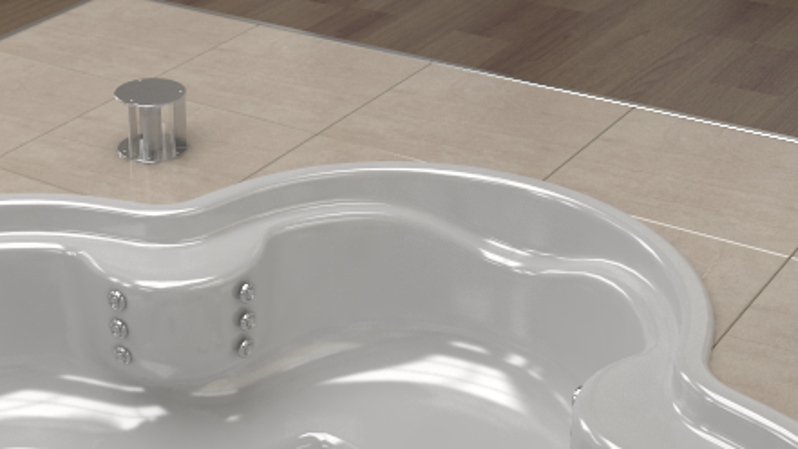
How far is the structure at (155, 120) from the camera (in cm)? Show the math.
Endpoints: (151, 77), (151, 162)
Actual span ≈ 17.9 cm
Span in the image = 162 − 77 = 85 px
Focal length ≈ 1600 px
Distance = focal length × actual span ÷ span in the image = 1600 × 17.9 ÷ 85 = 336.9 cm
